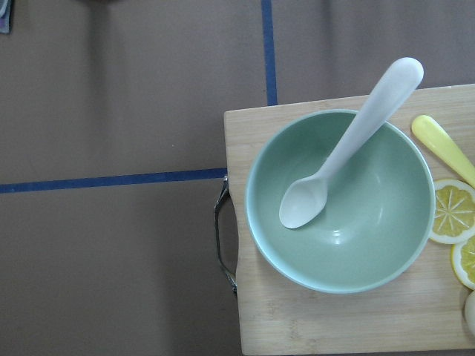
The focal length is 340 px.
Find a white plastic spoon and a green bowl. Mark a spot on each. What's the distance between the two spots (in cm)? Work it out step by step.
White plastic spoon: at (304, 200), depth ≈ 29.3 cm
Green bowl: at (368, 233), depth ≈ 28.7 cm
Offset in the image plane ≈ 5.9 cm
Depth offset = 29.3 - 28.7 = 0.6 cm
Total distance = √(offset in the image plane² + depth offset²) = √(5.9² + 0.6²) = 5.9 cm
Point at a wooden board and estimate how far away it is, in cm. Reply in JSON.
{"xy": [413, 313], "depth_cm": 31.5}
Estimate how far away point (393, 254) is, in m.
0.257
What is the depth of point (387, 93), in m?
0.231
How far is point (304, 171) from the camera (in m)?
0.304
